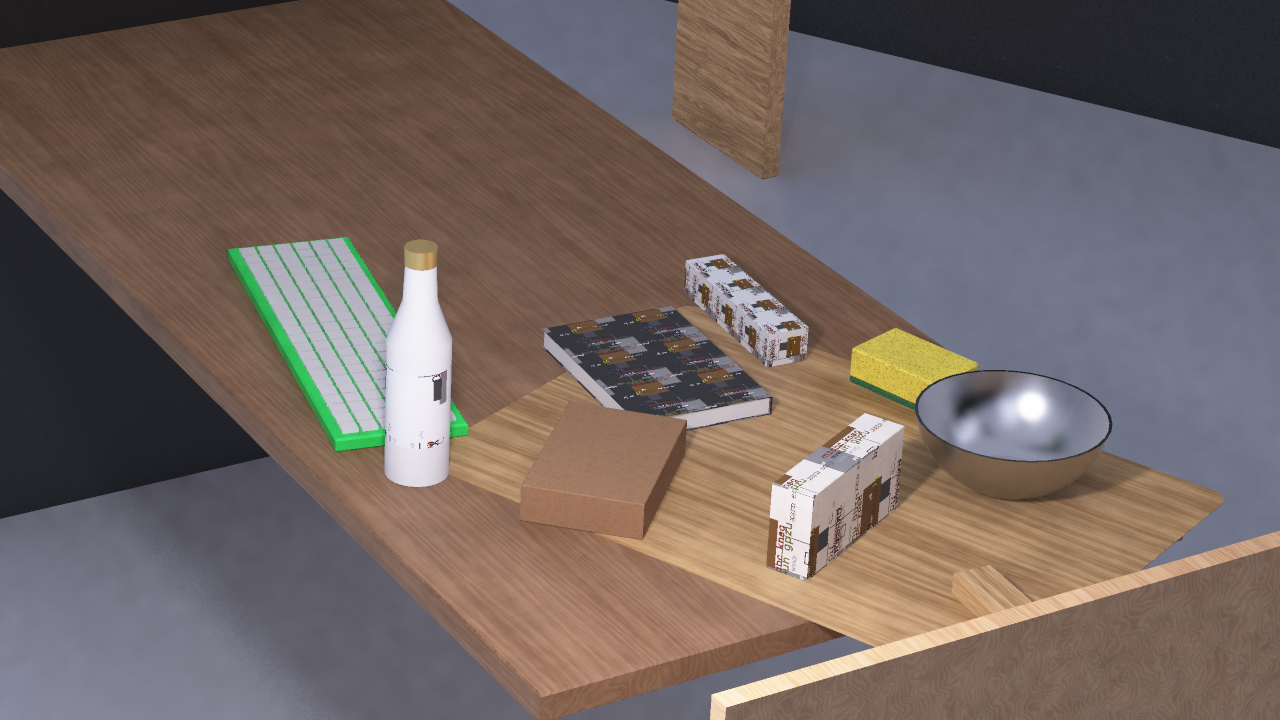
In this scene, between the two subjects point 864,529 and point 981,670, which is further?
point 864,529

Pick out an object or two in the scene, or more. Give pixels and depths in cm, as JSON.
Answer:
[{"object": "book", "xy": [657, 368], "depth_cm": 333.7}, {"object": "box", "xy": [746, 310], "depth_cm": 342.0}]

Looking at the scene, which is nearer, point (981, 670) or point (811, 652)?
point (981, 670)

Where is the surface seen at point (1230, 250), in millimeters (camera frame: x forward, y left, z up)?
(5237, -909, 169)

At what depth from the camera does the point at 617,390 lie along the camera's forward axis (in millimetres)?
3291

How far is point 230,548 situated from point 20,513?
282 mm

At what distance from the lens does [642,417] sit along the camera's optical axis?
3207 millimetres

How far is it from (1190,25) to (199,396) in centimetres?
199.1

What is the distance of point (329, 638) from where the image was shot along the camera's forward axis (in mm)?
4105

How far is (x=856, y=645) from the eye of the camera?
414.9 centimetres

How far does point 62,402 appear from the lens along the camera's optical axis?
169.28 inches

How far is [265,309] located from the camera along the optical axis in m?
3.425

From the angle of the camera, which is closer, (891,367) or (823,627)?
(823,627)

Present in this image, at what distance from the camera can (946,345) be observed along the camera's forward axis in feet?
16.062

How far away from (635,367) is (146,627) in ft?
3.352

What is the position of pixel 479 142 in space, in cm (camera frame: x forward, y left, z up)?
(386.6, 18.2, 24.7)

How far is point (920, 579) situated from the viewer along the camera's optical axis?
303.6 centimetres

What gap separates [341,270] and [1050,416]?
0.759 metres
